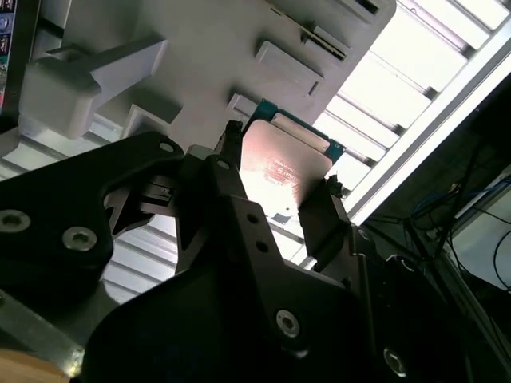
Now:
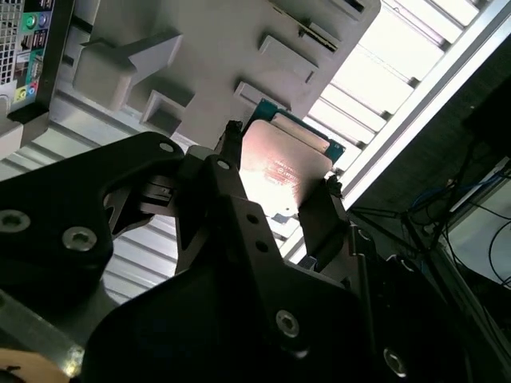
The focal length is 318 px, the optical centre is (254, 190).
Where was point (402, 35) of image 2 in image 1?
[420, 40]
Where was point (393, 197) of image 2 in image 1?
[395, 202]
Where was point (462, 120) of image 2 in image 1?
[469, 124]
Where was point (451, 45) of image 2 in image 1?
[475, 51]
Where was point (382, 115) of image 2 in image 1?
[394, 129]
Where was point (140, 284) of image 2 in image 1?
hidden
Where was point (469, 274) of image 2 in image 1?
[472, 280]
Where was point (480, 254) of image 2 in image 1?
[484, 260]
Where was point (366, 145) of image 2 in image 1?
[376, 162]
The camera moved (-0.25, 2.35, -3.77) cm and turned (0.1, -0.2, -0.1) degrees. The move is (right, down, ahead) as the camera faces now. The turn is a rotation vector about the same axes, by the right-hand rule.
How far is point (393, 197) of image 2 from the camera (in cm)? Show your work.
Match in image 1: (395, 202)
Lens distortion: small
Without the rotation = (395, 202) rotated by (-0.1, 0.2, 0.1) degrees = (396, 203)
Disparity in y = 203 − 197 = 6 px, too small to triangulate
Depth by eye ≈ 135.2 cm
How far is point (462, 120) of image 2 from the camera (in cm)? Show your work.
Match in image 1: (469, 124)
Lens distortion: small
Without the rotation = (469, 124) rotated by (-0.1, 0.2, 0.1) degrees = (471, 125)
Disparity in x = 471 − 462 = 9 px, too small to triangulate
Depth by eye ≈ 117.2 cm
